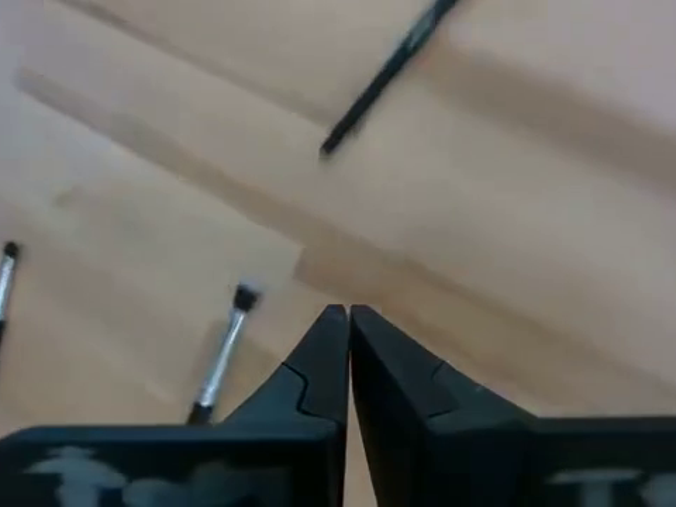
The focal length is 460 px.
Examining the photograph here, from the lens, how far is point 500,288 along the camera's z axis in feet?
0.536

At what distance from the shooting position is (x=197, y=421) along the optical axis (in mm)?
190

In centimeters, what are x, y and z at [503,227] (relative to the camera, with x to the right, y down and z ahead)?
(5.7, -0.9, 16.2)

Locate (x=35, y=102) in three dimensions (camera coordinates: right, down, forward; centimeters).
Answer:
(-13.8, -6.9, 19.8)

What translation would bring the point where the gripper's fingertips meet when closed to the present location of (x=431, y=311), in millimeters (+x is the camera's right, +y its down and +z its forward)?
(30, 4, 59)

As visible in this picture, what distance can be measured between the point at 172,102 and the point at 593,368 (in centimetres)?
18.6

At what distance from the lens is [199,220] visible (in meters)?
0.185

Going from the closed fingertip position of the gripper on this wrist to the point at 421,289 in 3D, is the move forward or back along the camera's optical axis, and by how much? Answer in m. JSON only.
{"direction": "forward", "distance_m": 0.059}

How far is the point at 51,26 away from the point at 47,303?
0.411 feet

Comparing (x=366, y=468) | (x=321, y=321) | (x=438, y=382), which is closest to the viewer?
(x=438, y=382)

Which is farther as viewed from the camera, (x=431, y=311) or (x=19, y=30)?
(x=19, y=30)

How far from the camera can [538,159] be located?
0.520 feet

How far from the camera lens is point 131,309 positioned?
0.636 feet

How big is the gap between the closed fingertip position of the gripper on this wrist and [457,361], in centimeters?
7.3

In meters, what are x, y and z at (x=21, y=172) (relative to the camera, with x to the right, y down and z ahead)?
(-0.147, -0.037, 0.202)

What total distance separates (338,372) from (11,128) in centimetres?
21.4

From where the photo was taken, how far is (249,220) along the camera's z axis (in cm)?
18.1

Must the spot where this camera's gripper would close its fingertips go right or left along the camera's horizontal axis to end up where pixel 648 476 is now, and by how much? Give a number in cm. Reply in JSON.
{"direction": "right", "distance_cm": 2.0}

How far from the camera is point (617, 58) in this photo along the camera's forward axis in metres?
0.152

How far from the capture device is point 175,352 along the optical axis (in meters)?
0.191

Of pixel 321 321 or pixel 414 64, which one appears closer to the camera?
pixel 321 321

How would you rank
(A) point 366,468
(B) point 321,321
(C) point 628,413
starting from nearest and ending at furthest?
(B) point 321,321, (C) point 628,413, (A) point 366,468

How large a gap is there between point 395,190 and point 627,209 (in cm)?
7.6

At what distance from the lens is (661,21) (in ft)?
0.489

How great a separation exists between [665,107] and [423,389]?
5.52 inches

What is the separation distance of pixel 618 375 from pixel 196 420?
0.524ft
